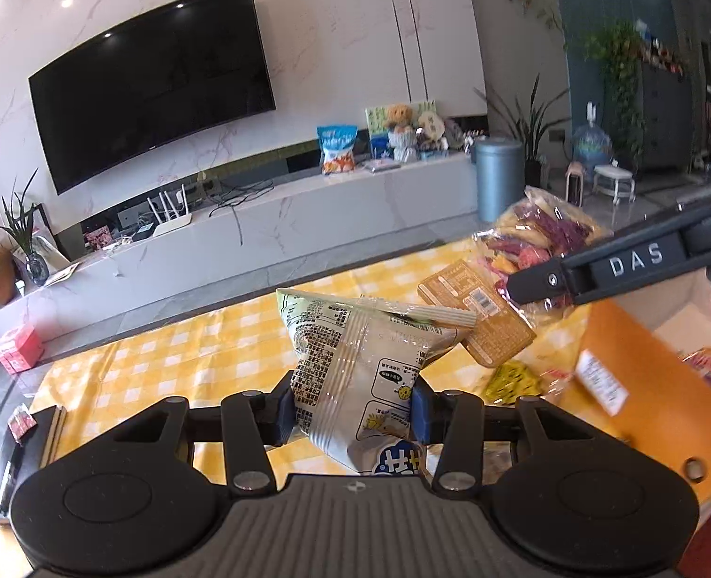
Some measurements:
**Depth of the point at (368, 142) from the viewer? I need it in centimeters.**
165.7

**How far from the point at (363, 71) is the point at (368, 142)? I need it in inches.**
14.8

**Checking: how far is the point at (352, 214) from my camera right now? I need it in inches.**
61.3

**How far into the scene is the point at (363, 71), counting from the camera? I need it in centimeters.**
146.4

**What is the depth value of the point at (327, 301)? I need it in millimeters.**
157

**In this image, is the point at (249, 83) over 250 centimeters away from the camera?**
no

